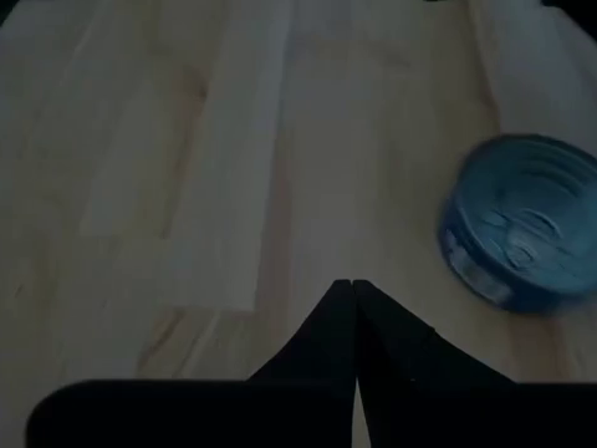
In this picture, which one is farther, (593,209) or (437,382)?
(593,209)

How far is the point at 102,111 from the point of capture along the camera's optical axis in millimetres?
245

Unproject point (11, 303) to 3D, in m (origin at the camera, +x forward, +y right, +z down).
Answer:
(0.183, -0.128, 0.035)

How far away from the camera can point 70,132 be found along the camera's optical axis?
0.23m

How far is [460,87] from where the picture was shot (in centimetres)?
26.5

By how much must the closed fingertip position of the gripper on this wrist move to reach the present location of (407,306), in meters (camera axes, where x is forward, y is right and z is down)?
(0.078, 0.036, 0.019)

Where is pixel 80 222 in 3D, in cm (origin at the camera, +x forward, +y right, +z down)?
(20.6, -11.0, -0.1)

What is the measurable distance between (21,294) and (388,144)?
20.2 centimetres

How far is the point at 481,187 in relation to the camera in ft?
0.61

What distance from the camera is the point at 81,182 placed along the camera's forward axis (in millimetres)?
218

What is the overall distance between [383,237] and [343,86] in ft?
0.37

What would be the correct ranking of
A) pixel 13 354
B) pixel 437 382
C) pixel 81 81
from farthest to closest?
pixel 81 81
pixel 13 354
pixel 437 382

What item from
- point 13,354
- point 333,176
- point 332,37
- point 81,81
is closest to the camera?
point 13,354

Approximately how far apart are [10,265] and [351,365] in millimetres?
194

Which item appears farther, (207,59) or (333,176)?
(207,59)

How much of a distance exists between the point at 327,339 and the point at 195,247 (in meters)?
0.14

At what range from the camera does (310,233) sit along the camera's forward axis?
20.5cm

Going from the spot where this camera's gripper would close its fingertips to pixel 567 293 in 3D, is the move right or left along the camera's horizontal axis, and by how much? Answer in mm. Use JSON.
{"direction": "right", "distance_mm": 99}

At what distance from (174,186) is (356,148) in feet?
0.34

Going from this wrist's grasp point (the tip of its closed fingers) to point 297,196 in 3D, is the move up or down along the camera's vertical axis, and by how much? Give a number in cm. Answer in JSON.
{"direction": "up", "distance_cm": 3.4}

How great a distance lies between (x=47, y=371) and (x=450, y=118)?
0.25 metres

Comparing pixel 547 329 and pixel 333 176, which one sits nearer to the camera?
pixel 547 329

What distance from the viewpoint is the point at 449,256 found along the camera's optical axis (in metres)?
0.20

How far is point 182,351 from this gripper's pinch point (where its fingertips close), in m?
0.10

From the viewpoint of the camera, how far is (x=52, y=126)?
0.24 m

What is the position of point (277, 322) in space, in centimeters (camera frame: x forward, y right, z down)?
(18.1, -0.9, 4.4)

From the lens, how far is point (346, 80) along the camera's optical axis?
26.4 cm
